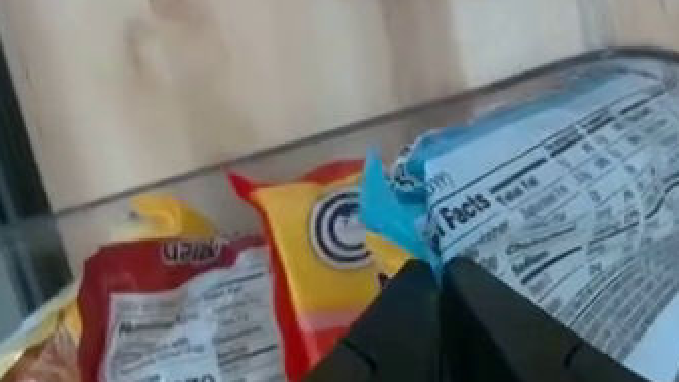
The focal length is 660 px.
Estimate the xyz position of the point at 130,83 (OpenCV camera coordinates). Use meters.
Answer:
(-0.096, -0.050, 0.308)

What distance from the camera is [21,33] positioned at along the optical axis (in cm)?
32.8

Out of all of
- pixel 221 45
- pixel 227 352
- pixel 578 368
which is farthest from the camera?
pixel 221 45

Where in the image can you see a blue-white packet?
(585, 217)

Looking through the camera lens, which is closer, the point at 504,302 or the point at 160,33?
the point at 504,302

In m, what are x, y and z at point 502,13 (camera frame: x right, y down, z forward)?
(0.059, -0.064, 0.231)

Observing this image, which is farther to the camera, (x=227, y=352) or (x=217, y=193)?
(x=217, y=193)

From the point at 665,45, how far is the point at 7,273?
31.9cm

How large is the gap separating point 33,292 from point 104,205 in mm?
62

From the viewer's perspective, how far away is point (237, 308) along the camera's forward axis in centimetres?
19.4

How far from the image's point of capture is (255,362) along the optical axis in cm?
19.5

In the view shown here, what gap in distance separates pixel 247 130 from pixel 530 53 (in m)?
0.124

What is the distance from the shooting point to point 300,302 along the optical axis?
17.1 centimetres

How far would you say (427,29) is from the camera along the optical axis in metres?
0.243

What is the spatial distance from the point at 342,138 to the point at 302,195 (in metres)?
0.099

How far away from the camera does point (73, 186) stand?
33.7 cm

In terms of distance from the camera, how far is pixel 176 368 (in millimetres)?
189

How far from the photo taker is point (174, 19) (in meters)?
0.290
